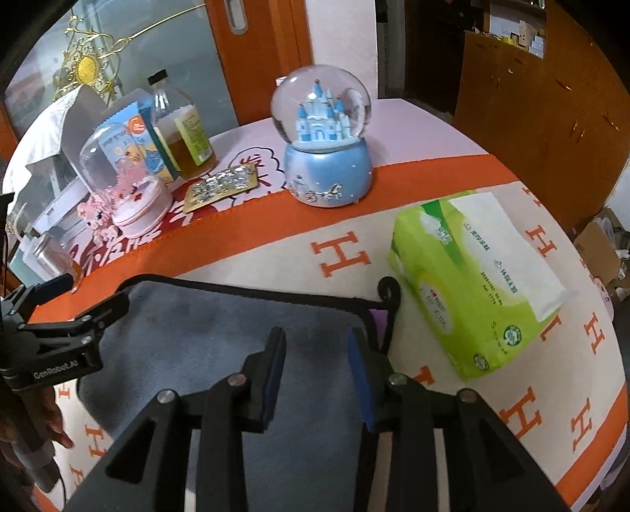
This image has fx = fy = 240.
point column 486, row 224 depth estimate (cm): 15.1
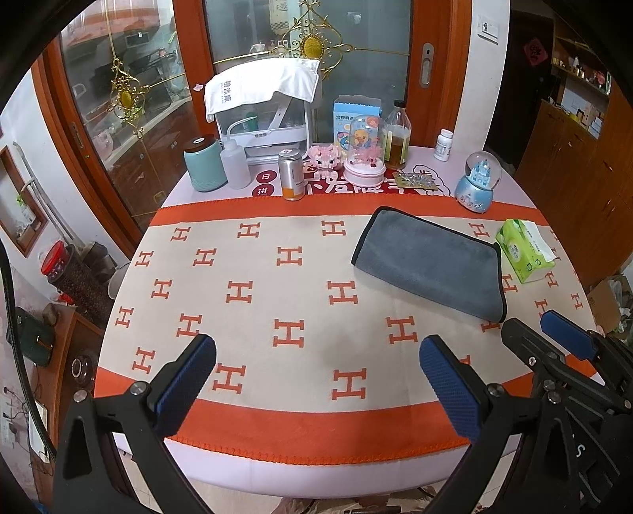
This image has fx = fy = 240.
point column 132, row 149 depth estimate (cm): 73.4
